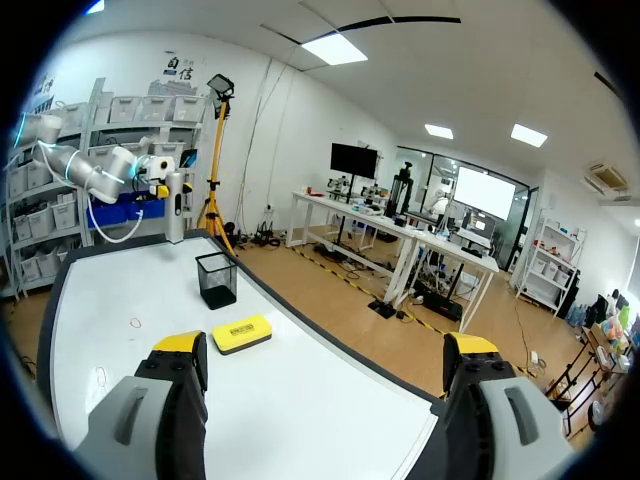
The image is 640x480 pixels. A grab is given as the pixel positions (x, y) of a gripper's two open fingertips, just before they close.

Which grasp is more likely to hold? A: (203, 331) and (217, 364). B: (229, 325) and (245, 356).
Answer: B

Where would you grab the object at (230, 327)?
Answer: [[211, 333], [246, 354]]

